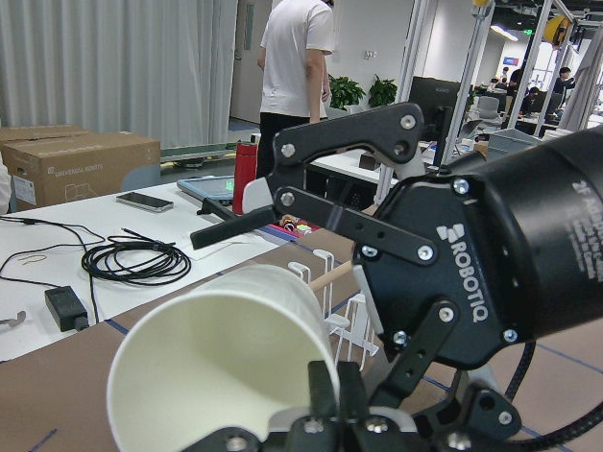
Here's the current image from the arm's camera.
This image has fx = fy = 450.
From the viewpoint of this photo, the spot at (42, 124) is 335.1 centimeters away.
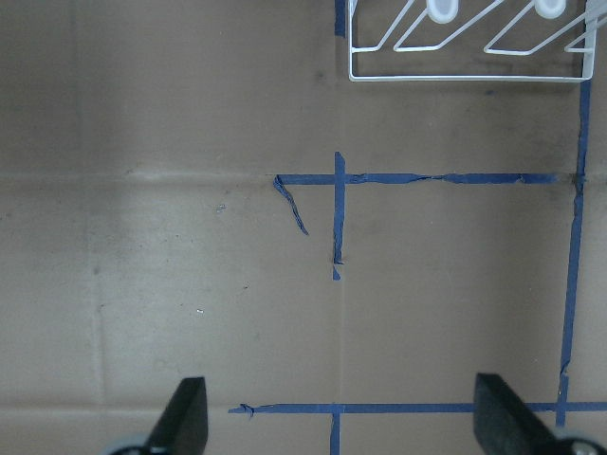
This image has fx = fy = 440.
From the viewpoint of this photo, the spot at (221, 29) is 41.9 centimeters away.
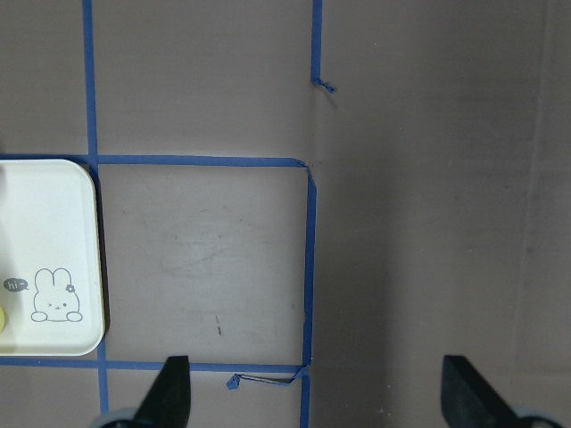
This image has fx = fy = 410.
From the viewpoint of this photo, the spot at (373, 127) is 44.6 centimeters away.
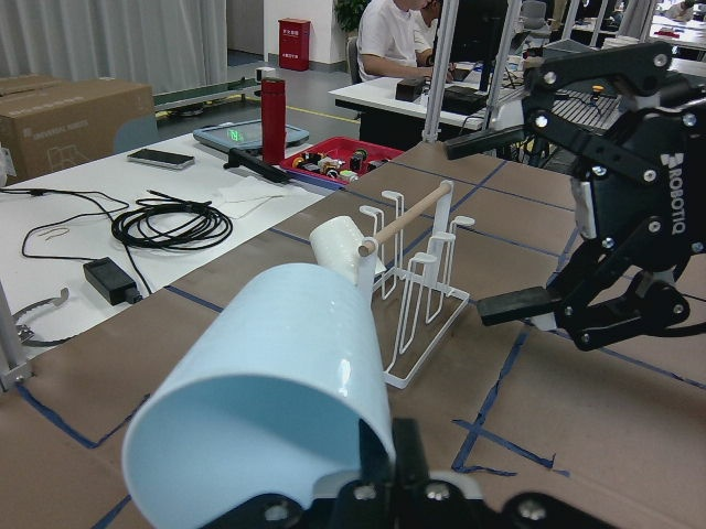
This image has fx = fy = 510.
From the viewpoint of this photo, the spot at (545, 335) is 72.5 centimeters away.
